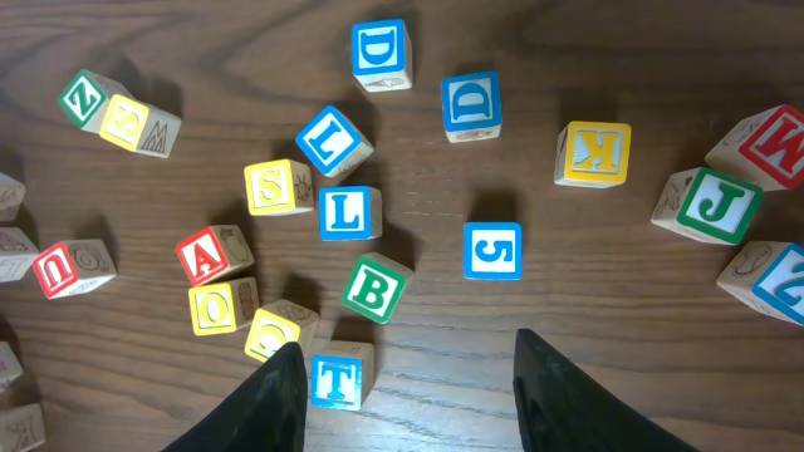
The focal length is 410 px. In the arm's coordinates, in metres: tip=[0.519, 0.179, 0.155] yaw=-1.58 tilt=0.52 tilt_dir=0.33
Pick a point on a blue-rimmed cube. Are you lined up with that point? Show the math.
Blue-rimmed cube: pixel (493, 239)
Spot straight below the gripper: (448, 296)
Error right in the picture ~ 0.026 m
Error up in the picture ~ 0.034 m
Picture right, in the arm's axes = (cos(yaw), sin(yaw)) = (cos(-1.58), sin(-1.58)) = (-0.009, -1.000)
Picture up, in the arm's axes = (-sin(yaw), cos(yaw)) = (1.000, -0.009)
Move = error right * picture right + error up * picture up = 0.026 * (-0.009, -1.000) + 0.034 * (1.000, -0.009) = (0.034, -0.026) m
New position = tip + move = (0.519, 0.179) + (0.034, -0.026) = (0.553, 0.153) m
Length of the move = sqrt(0.034**2 + (-0.026)**2) = 0.043 m
Lined up (within 0.02 m)? 0.043 >= 0.02, so no
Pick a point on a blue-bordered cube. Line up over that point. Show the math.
Blue-bordered cube: pixel (470, 92)
Spot straight below the gripper: (448, 296)
Error right in the picture ~ 0.015 m
Error up in the picture ~ 0.112 m
Picture right, in the arm's axes = (cos(yaw), sin(yaw)) = (cos(-1.58), sin(-1.58)) = (-0.009, -1.000)
Picture up, in the arm's axes = (-sin(yaw), cos(yaw)) = (1.000, -0.009)
Move = error right * picture right + error up * picture up = 0.015 * (-0.009, -1.000) + 0.112 * (1.000, -0.009) = (0.112, -0.016) m
New position = tip + move = (0.519, 0.179) + (0.112, -0.016) = (0.631, 0.163) m
Length of the move = sqrt(0.112**2 + (-0.016)**2) = 0.113 m
Lined up to begin with (within 0.02 m)? 0.113 >= 0.02, so no
